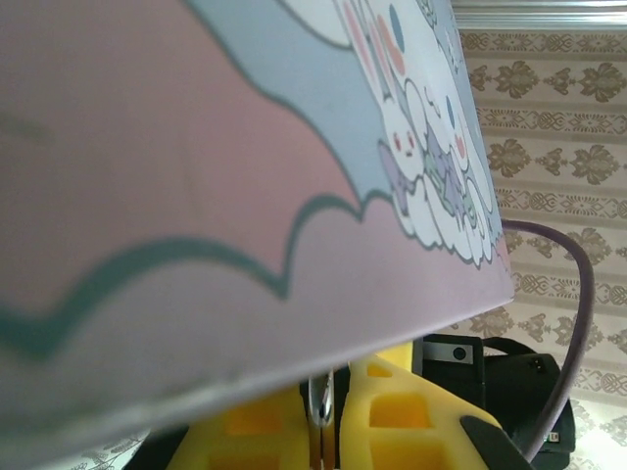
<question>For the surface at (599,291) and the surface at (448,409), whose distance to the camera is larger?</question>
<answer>surface at (599,291)</answer>
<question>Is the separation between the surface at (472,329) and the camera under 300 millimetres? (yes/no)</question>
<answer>no</answer>
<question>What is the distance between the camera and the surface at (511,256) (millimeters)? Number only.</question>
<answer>645</answer>
